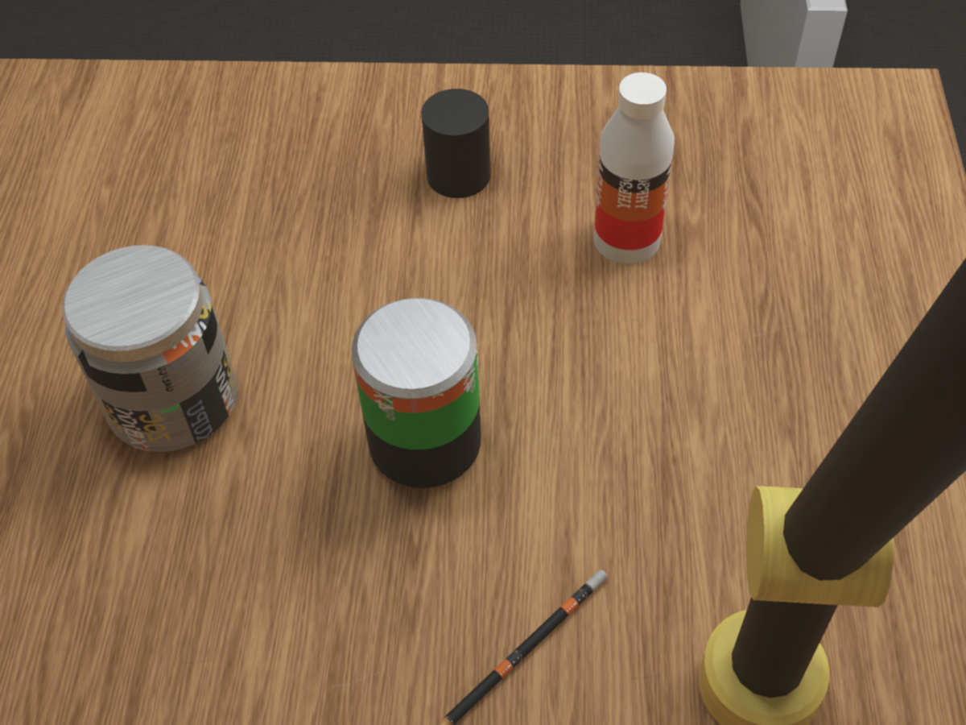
- the bottle located at (x=633, y=172) range from camera: 32.4 in
- which nearer the jar located at (x=150, y=347) vs point (x=829, y=251): the jar located at (x=150, y=347)
- the cylinder located at (x=456, y=142) depth: 35.1 in
- distance from camera to the can located at (x=419, y=391): 27.6 in
